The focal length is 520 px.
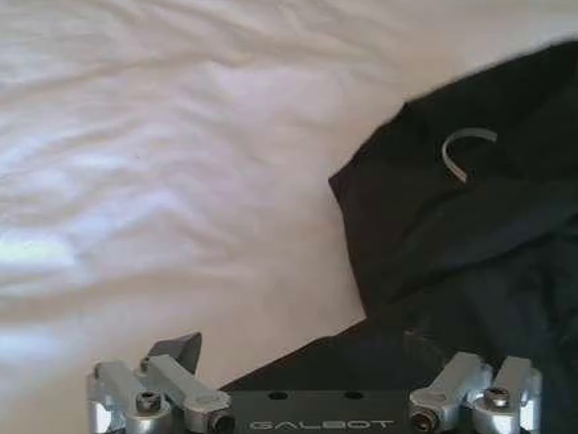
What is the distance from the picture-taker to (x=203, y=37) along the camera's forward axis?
0.647 meters

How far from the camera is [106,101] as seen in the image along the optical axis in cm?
53.1

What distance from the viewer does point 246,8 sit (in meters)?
0.710

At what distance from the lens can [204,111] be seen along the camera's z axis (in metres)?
0.516

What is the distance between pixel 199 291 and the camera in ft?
1.203

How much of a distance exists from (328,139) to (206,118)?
0.396 ft

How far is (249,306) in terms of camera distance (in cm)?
35.7

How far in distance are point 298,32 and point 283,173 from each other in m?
0.258

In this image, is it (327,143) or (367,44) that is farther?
(367,44)

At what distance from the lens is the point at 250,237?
40.9cm

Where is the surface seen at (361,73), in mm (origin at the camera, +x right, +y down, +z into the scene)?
(77, -152, 558)

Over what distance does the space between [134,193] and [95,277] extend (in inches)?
3.49

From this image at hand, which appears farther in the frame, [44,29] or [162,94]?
[44,29]

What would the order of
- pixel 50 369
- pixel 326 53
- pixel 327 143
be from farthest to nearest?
pixel 326 53, pixel 327 143, pixel 50 369

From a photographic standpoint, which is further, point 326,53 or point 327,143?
point 326,53

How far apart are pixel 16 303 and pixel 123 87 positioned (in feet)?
0.914

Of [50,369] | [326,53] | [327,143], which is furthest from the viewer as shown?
[326,53]

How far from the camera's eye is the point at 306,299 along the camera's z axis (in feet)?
1.188

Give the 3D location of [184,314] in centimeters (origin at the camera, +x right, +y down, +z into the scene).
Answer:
(-7.1, 6.6, 35.1)

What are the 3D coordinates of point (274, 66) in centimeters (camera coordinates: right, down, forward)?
(-1.6, -16.2, 56.6)

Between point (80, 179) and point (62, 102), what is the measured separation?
13.4 centimetres

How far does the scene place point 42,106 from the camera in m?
0.533

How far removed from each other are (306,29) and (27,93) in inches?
13.02
